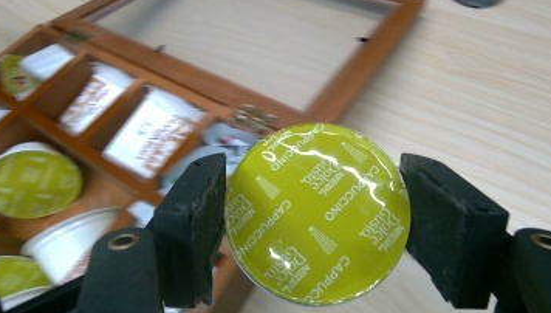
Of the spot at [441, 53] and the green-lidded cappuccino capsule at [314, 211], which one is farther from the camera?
The spot at [441, 53].
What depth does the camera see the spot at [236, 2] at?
34 cm.
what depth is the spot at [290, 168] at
9 cm.
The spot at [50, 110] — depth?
24 cm.
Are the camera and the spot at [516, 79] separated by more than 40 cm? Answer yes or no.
No.
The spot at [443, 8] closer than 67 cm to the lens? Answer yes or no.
Yes.
